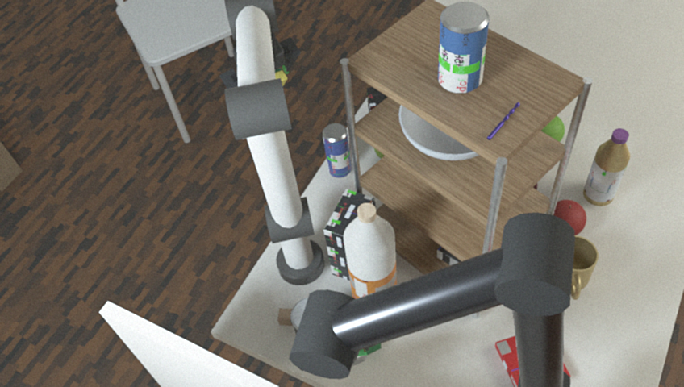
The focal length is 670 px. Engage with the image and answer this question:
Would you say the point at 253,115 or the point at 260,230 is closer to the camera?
the point at 253,115

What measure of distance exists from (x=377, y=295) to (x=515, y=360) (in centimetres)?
55.8

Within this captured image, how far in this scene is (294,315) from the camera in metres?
1.213

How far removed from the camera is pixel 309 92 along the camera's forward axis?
2958mm

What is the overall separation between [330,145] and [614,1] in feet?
3.083

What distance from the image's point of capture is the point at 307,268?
135.5 cm

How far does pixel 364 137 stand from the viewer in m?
1.176

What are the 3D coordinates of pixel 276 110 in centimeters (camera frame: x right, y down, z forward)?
(-9.1, -11.4, 93.0)

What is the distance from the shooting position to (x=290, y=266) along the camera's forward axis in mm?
1357

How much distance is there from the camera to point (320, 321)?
30.96 inches

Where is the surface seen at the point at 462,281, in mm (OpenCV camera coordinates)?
(128, 94, 714)

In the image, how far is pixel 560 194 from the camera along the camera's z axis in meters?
1.451

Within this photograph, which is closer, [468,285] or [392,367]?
[468,285]

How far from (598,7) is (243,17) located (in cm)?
110.6

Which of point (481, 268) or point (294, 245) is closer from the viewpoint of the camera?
point (481, 268)

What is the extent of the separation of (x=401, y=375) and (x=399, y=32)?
0.617m

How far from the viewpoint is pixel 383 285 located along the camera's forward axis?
1211 mm
